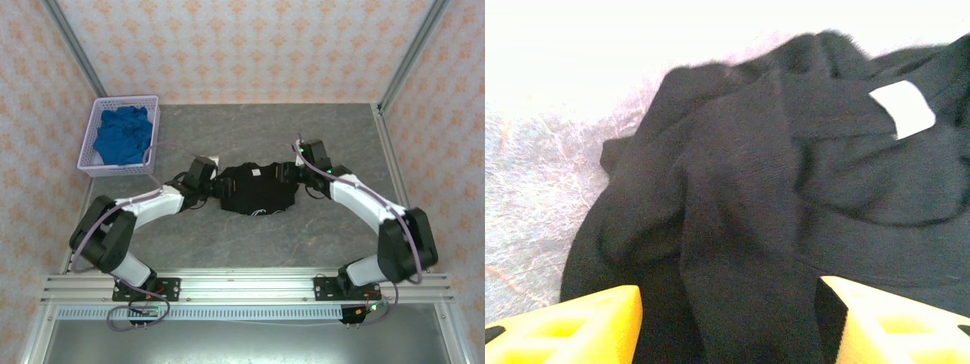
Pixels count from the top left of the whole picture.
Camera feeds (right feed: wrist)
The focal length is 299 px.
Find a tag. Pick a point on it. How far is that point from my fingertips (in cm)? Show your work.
Where the fingertips would meet: pixel (727, 292), depth: about 9.4 cm
Tag: pixel (903, 108), depth: about 14.6 cm
Ahead = object depth - fingertip depth = 14.6 - 9.4 = 5.2 cm
Right of the fingertips: about 8.7 cm
Down from the fingertips: about -7.1 cm
Total distance = sqrt(ahead^2 + right^2 + down^2) = sqrt(5.2^2 + 8.7^2 + (-7.1)^2) = 12.4 cm
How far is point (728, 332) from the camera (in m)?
0.11
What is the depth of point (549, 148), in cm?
13.4
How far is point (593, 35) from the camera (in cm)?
15.0
